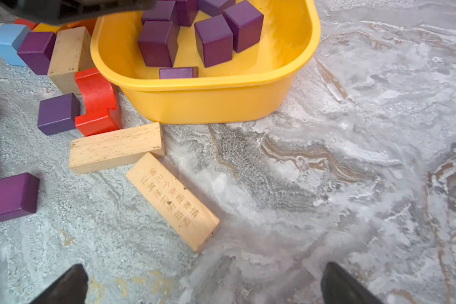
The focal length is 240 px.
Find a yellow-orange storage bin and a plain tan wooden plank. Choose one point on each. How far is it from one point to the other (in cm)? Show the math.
Yellow-orange storage bin: pixel (237, 91), depth ≈ 16.2 cm
Plain tan wooden plank: pixel (191, 220), depth ≈ 16.1 cm
Offset in the image plane ≈ 8.6 cm
Depth offset = 16.2 - 16.1 = 0.1 cm
Distance = √(offset in the image plane² + depth offset²) = √(8.6² + 0.1²) = 8.6 cm
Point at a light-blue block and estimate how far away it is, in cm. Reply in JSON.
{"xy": [7, 39], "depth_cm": 24.7}
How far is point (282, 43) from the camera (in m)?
0.226
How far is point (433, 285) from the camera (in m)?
0.145
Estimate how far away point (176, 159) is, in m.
0.199
